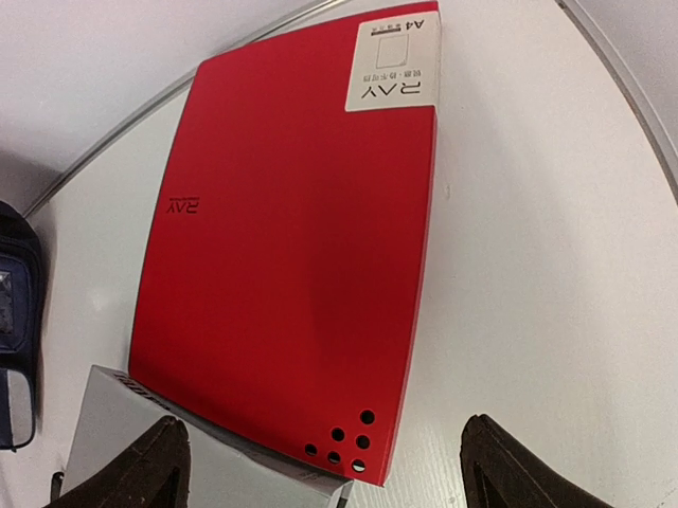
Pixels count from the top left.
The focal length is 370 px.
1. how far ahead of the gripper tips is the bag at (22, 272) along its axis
Around 218 millimetres.
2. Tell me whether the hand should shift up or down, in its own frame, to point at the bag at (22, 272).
Down.
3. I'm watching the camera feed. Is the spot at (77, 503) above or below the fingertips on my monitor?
Below.
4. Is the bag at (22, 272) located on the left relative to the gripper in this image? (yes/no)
Yes.
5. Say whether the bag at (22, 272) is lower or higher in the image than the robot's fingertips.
Higher.
